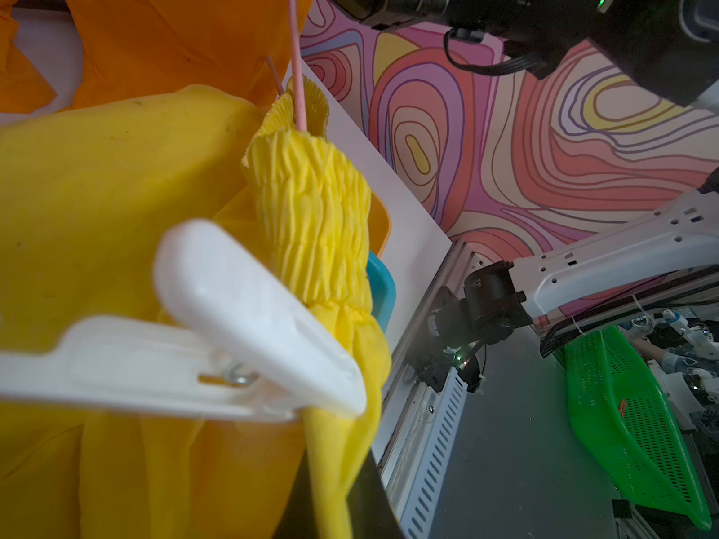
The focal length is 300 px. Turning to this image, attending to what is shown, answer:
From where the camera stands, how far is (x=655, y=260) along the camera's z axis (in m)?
0.349

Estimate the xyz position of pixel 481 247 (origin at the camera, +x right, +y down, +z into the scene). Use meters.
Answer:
(0.286, -0.051, 0.752)

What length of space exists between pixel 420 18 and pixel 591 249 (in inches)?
13.35

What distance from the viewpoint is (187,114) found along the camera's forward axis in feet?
0.657

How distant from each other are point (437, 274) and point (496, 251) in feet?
0.661

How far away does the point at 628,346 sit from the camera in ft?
2.727

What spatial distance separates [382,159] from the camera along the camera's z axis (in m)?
0.697

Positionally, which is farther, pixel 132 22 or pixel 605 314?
pixel 605 314

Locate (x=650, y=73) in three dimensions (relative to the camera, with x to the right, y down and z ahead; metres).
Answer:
(0.167, -0.107, 0.190)

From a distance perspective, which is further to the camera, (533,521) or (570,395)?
(570,395)

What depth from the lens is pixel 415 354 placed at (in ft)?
1.506

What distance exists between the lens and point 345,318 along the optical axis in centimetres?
8.7

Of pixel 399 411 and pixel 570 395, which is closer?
pixel 399 411

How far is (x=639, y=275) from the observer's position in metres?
0.364

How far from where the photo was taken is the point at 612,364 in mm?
857

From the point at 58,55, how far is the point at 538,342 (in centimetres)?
94.6

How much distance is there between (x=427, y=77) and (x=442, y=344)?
0.511 meters

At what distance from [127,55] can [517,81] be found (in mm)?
614

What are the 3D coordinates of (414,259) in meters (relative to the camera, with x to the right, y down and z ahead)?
(0.101, -0.019, 0.585)

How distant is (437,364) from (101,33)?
550 mm

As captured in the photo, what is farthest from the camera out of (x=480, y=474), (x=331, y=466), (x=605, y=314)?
(x=605, y=314)

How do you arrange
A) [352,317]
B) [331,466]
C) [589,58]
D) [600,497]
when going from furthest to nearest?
[600,497] → [589,58] → [352,317] → [331,466]

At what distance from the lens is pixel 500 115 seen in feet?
2.009
